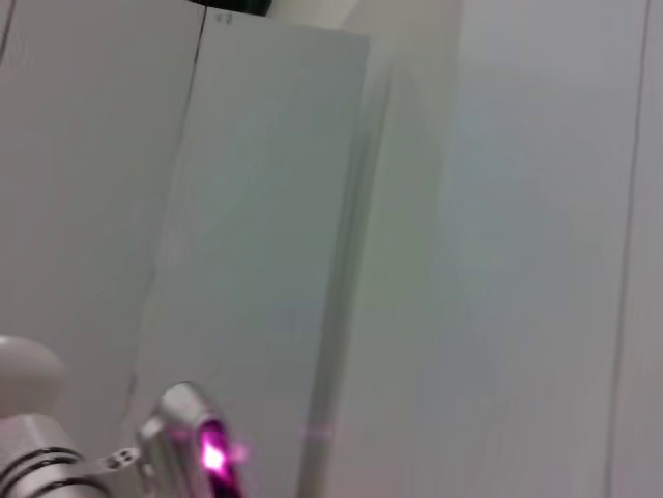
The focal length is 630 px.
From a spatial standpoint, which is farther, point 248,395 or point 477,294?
point 248,395

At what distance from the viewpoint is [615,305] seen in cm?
51.0

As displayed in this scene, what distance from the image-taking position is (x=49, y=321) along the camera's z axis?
134.4 cm

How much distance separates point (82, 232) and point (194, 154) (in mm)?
294

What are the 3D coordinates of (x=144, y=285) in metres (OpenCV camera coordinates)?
(-0.420, 0.076, 1.363)

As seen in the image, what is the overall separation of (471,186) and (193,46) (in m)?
0.879

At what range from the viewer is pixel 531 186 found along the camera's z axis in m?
0.650

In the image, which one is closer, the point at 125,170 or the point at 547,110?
the point at 547,110

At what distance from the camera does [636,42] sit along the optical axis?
52.4 centimetres

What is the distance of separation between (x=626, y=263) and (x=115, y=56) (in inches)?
48.39

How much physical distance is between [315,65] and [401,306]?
664 mm

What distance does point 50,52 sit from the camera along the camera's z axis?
1.385 m

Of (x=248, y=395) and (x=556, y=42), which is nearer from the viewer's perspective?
(x=556, y=42)

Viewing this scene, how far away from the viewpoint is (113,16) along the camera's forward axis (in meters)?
1.402

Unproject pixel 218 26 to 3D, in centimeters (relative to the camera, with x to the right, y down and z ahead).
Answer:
(-26.7, -49.8, 140.3)

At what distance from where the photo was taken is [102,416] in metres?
1.336

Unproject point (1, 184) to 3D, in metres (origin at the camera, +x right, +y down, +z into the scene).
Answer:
(-0.719, -0.142, 1.352)

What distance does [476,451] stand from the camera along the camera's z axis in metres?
0.680

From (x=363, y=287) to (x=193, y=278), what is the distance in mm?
400

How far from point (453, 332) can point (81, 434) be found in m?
0.927

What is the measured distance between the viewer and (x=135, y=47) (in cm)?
140.3
